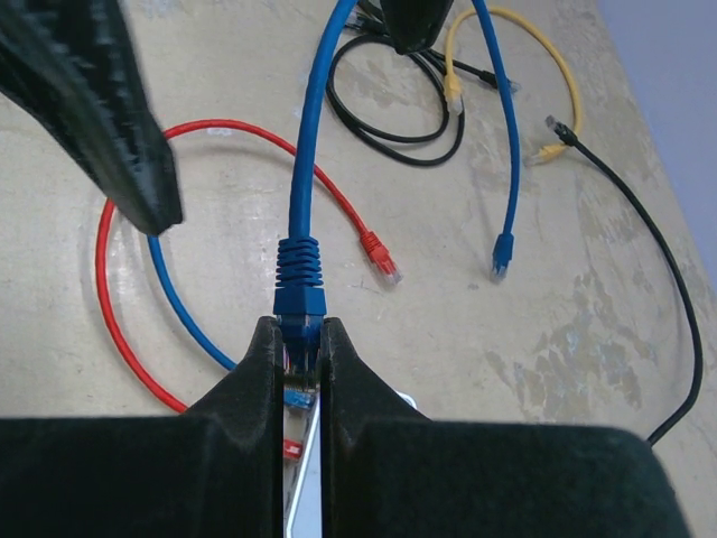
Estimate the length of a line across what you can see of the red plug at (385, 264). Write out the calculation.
True size: about 4.3 cm
Opposite edges: (363, 234), (398, 281)
Size in the image = sqrt((398 - 363)^2 + (281 - 234)^2) = 59 px
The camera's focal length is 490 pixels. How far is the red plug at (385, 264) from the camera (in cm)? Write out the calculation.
Distance = focal length * true size / size in the image = 490 * 4.3 / 59 = 35.7 cm
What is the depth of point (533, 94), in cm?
50.6
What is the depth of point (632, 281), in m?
0.476
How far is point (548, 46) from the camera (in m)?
0.541
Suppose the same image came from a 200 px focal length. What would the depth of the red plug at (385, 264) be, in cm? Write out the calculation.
Distance = focal length * true size / size in the image = 200 * 4.3 / 59 = 14.6 cm
